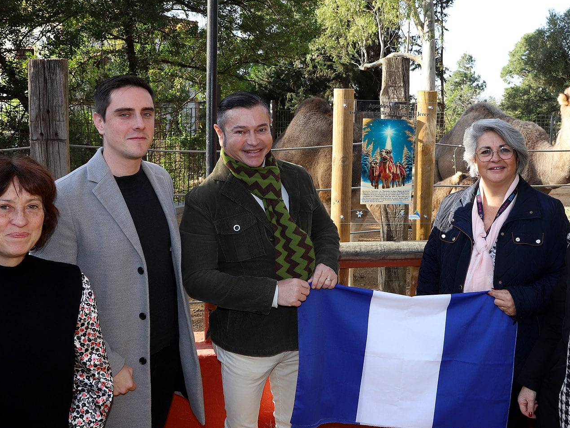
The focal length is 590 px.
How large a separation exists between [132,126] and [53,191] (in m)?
0.50

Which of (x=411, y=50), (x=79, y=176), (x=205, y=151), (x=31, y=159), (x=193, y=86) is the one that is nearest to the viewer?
(x=31, y=159)

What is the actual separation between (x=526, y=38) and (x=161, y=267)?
113ft

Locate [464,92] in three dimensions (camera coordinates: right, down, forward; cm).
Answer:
(1556, -1055, 5033)

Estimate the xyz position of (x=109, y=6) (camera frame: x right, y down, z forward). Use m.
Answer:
(-3.89, -4.60, 13.31)

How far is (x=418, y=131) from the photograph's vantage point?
190 inches

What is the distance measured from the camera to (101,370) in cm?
213

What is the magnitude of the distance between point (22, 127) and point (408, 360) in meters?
9.23

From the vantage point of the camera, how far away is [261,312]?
106 inches

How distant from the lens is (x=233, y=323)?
2705mm

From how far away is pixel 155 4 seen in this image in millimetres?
13566

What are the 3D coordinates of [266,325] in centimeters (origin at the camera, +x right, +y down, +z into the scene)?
(-8, 50, 270)

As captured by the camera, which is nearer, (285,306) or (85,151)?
(285,306)

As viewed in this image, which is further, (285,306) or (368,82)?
(368,82)

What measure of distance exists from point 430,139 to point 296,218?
243 centimetres

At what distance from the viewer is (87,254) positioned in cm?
241

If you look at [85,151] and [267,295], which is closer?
[267,295]

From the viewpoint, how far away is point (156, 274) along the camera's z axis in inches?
101

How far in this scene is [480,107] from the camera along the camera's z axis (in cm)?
954

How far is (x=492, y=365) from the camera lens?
2.84m

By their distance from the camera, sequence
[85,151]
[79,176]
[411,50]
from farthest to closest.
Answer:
[411,50] → [85,151] → [79,176]

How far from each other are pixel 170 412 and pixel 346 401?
1.04 meters

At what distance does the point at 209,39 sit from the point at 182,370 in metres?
2.47
